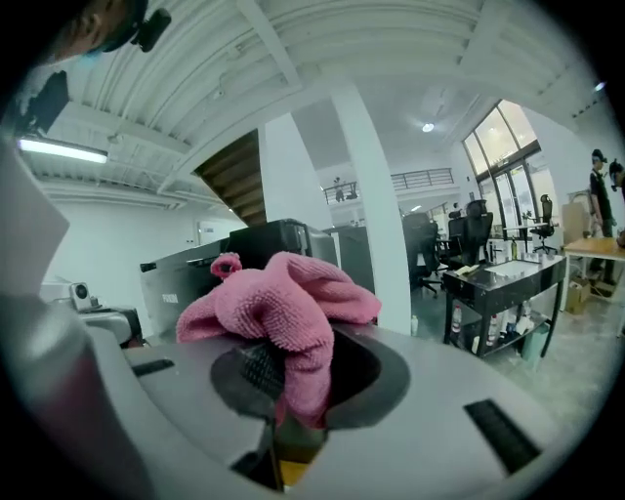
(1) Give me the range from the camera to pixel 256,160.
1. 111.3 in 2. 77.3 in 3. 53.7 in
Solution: 2
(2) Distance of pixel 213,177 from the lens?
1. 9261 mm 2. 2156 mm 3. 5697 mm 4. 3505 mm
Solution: 2
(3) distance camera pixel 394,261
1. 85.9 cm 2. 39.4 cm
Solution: 1
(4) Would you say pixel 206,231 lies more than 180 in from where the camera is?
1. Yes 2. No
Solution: 2
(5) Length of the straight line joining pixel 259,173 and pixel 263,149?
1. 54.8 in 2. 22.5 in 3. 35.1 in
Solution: 3
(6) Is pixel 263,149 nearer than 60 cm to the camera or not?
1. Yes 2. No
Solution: 2
